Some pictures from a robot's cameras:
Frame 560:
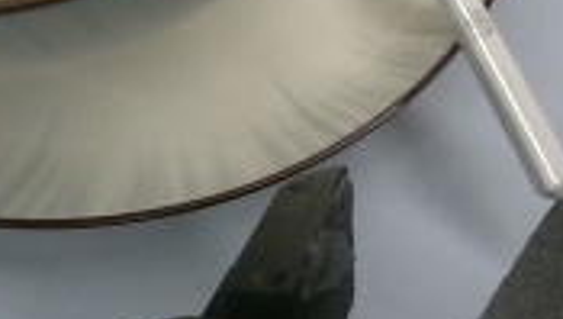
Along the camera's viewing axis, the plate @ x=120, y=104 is 0.15 m out.
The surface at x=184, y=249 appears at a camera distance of 0.16 m.
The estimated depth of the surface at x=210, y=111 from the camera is 0.15 m.
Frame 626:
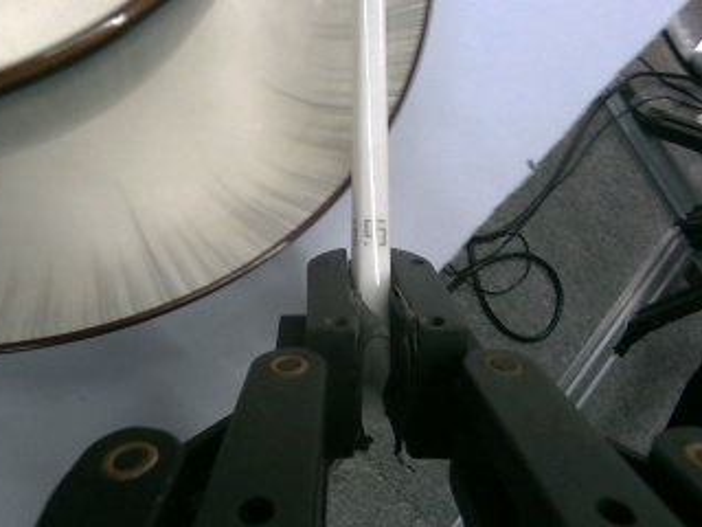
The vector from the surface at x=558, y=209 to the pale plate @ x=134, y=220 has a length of 1.03 m.
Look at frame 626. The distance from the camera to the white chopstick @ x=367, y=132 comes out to 0.09 m.
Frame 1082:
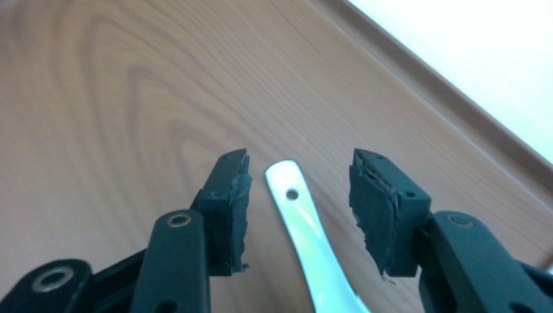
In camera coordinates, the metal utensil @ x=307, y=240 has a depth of 0.13 m.
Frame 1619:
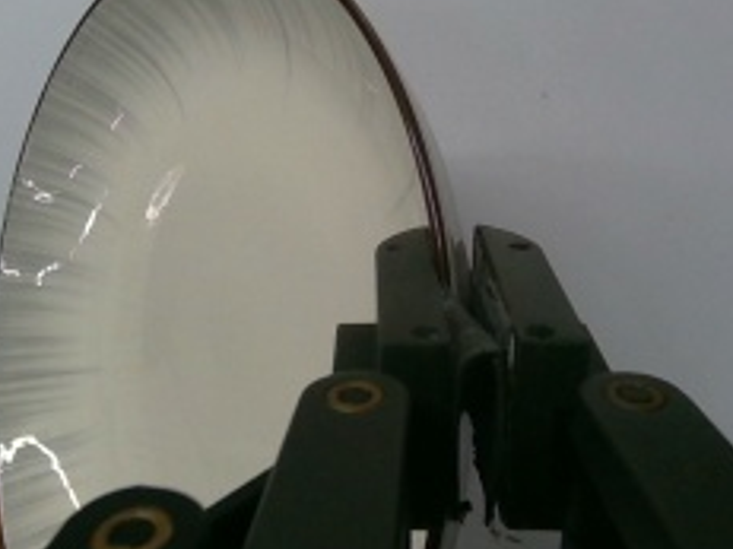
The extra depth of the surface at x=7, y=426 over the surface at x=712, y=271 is 0.04 m.
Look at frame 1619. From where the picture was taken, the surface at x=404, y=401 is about 0.07 m away.
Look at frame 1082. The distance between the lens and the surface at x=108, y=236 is 0.14 m.
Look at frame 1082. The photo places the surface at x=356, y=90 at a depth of 0.16 m.
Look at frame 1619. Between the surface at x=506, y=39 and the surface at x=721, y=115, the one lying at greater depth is the surface at x=506, y=39.
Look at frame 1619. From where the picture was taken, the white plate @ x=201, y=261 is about 0.19 m away.
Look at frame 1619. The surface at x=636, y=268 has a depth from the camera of 0.17 m.
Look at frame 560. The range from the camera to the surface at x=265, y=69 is 0.16 m.
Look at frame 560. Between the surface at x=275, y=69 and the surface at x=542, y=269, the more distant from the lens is the surface at x=542, y=269.
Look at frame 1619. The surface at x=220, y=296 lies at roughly 0.19 m from the camera.
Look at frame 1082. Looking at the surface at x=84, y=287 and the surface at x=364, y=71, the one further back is the surface at x=364, y=71.
